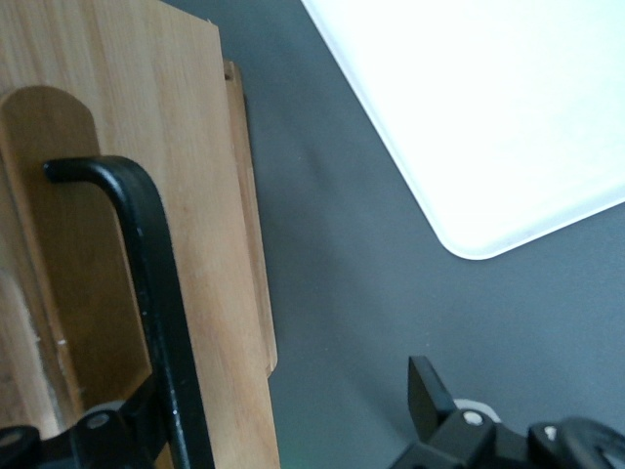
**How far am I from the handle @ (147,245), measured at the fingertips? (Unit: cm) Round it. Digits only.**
8

